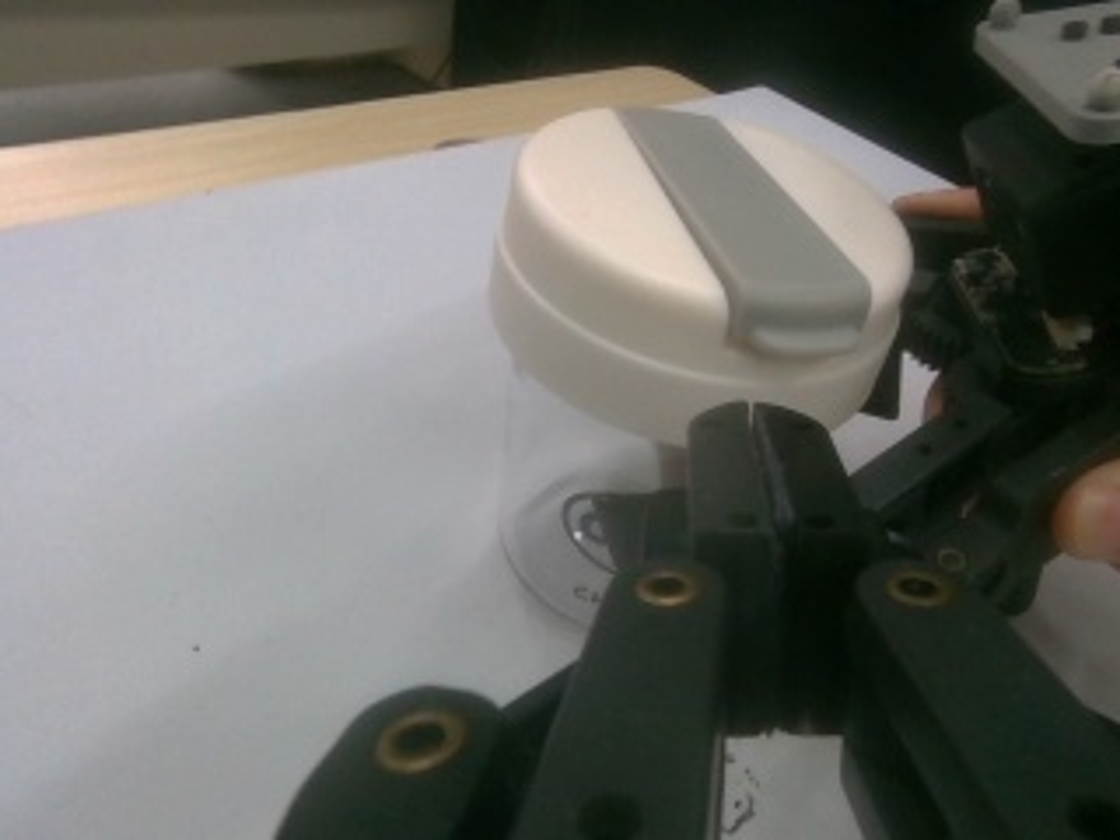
What's the z-distance of the white lid from the camera? Roughly is fine. 126 millimeters
Can I get the width of the white lid? Roughly is fine. 75 millimeters
